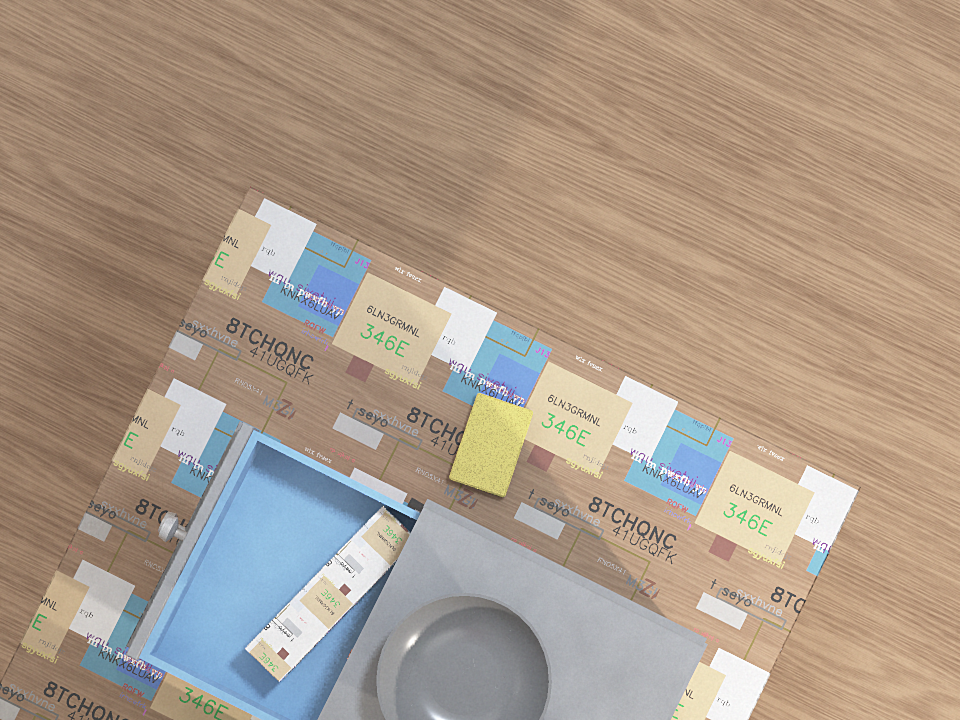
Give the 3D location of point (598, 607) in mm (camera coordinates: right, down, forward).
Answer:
(118, 247, 2839)

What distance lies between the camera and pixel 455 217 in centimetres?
404.6

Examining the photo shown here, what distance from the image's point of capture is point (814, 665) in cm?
400.1

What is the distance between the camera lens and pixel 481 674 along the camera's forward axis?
2.830m

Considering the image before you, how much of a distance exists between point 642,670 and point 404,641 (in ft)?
0.785

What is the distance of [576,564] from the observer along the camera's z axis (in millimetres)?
3318

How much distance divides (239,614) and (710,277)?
4.288ft

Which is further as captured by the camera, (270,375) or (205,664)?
(270,375)

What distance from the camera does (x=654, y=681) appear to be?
2833 millimetres

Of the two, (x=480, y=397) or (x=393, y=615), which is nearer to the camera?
(x=393, y=615)

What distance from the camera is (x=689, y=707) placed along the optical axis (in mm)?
3307

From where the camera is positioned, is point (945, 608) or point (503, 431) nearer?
point (503, 431)

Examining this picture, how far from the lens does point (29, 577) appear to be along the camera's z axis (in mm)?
4010

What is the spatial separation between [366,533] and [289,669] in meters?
0.158

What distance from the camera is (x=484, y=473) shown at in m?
3.300

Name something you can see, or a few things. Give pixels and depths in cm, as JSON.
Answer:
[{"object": "bowl", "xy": [464, 663], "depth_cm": 283.1}]

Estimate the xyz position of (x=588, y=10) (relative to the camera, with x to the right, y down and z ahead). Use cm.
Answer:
(15.5, -49.9, 406.7)

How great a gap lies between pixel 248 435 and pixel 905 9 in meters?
1.578
